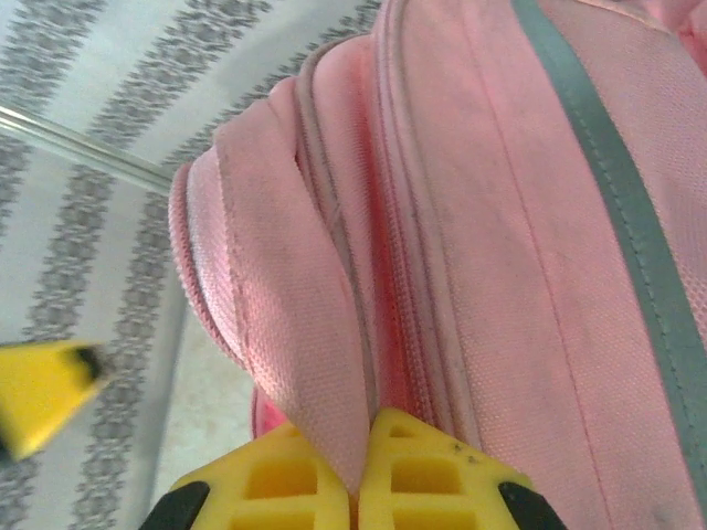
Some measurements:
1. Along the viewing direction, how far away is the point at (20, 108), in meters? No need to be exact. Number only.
0.71
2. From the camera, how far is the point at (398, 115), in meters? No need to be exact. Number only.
0.12
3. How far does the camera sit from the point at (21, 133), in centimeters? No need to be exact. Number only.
72
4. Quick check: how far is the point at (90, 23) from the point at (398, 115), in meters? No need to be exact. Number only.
0.61
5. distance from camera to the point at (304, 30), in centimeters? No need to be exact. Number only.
53
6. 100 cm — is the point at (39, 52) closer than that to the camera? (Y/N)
Y
